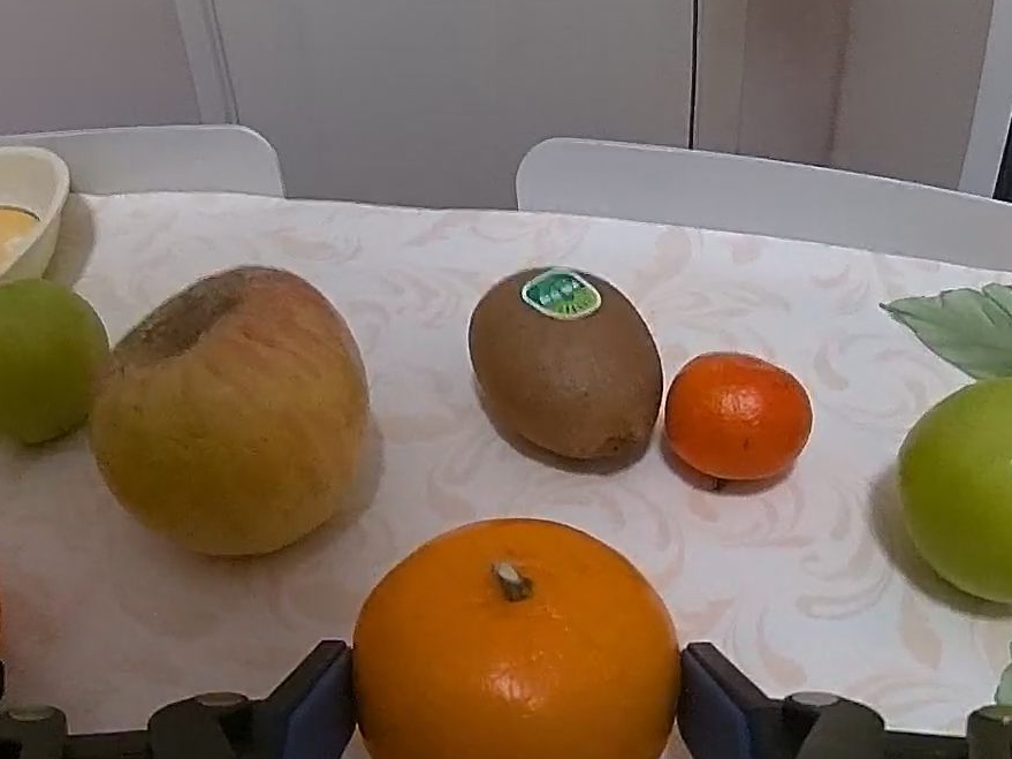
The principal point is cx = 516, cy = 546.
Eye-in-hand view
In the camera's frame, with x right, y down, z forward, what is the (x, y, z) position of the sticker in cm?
[1.4, -4.5, 22.8]
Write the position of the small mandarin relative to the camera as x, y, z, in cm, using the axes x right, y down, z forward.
[5.7, -1.2, 20.9]
